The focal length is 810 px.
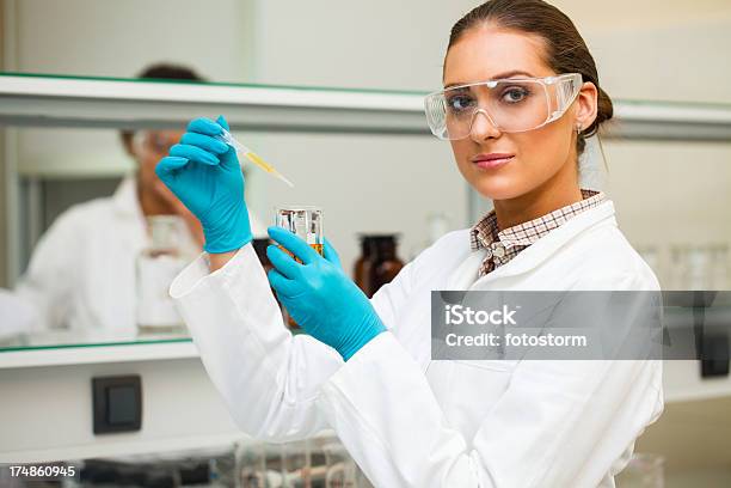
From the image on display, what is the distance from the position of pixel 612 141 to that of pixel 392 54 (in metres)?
0.81

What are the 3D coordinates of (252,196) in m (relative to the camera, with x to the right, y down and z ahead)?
(-0.46, -0.19, 3.30)

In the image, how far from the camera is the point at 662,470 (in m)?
1.61

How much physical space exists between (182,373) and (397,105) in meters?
0.61

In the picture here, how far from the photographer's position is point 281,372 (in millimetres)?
1147

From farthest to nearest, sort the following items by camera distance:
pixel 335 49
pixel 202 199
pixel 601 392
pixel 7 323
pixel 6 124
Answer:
pixel 335 49 → pixel 7 323 → pixel 6 124 → pixel 202 199 → pixel 601 392

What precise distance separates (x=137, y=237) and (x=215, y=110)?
5.36 ft

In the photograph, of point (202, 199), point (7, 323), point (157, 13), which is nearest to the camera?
point (202, 199)

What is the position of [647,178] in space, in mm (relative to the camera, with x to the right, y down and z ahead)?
(784, -181, 2246)

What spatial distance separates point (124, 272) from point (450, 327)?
2.00m

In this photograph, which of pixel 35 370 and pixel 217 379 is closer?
pixel 217 379

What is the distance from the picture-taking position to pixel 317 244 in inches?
42.5

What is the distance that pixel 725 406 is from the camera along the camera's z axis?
5.57 feet

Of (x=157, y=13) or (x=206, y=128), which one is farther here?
(x=157, y=13)

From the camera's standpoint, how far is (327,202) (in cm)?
270

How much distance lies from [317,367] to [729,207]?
4.43 feet

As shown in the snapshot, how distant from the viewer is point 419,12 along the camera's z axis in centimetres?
155

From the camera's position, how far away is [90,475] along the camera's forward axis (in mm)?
1340

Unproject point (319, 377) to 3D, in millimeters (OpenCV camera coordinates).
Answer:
(-66, 192, 1167)

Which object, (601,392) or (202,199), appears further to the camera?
(202,199)

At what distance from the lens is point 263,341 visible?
1.11 meters

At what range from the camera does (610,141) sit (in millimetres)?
1390

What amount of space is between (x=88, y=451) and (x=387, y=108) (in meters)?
0.77
